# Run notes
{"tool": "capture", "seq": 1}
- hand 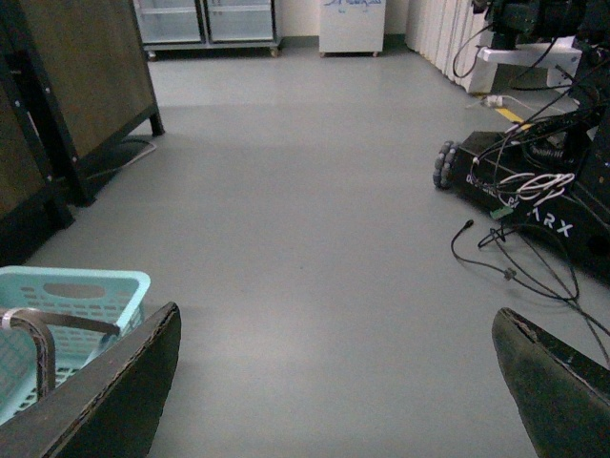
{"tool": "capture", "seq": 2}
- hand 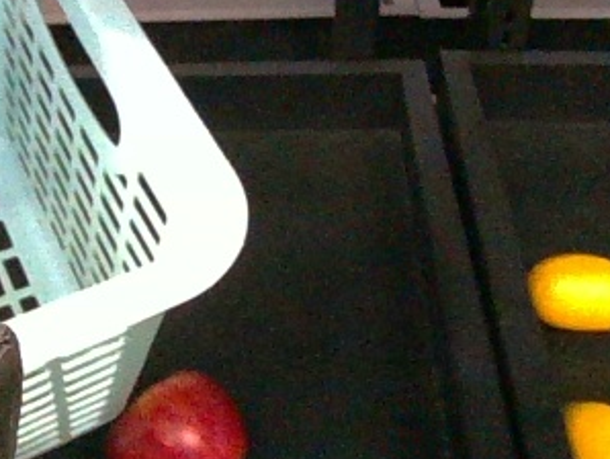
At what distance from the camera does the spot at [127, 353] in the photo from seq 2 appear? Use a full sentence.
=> The distance from the camera to the spot at [127, 353] in the photo from seq 2 is 13.2 inches.
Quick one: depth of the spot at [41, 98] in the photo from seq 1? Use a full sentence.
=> The spot at [41, 98] in the photo from seq 1 appears at a camera distance of 40.1 inches.
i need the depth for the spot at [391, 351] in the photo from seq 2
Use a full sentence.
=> The depth of the spot at [391, 351] in the photo from seq 2 is 24.3 inches.
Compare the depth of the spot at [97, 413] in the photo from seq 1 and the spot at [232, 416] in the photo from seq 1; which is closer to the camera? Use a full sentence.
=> From the camera's viewpoint, the closer of the spot at [97, 413] in the photo from seq 1 and the spot at [232, 416] in the photo from seq 1 is the spot at [97, 413] in the photo from seq 1.
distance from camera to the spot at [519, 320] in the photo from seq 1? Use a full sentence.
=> The depth of the spot at [519, 320] in the photo from seq 1 is 3.6 inches.
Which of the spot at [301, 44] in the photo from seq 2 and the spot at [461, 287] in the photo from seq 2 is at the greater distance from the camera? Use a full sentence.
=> Between the spot at [301, 44] in the photo from seq 2 and the spot at [461, 287] in the photo from seq 2, the greater distance from the camera belongs to the spot at [301, 44] in the photo from seq 2.
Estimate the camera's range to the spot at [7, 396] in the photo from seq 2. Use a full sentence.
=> The spot at [7, 396] in the photo from seq 2 sits 3.7 inches from the camera.
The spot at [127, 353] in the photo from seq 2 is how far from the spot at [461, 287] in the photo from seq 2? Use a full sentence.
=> The spot at [461, 287] in the photo from seq 2 and the spot at [127, 353] in the photo from seq 2 sit about 12.5 inches from each other.
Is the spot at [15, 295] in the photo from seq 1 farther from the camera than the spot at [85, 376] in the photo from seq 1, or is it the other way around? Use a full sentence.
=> For the spot at [15, 295] in the photo from seq 1 versus the spot at [85, 376] in the photo from seq 1, the deeper object is the spot at [15, 295] in the photo from seq 1.
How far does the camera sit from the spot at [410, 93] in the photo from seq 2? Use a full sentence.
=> The distance from the camera to the spot at [410, 93] in the photo from seq 2 is 30.6 inches.
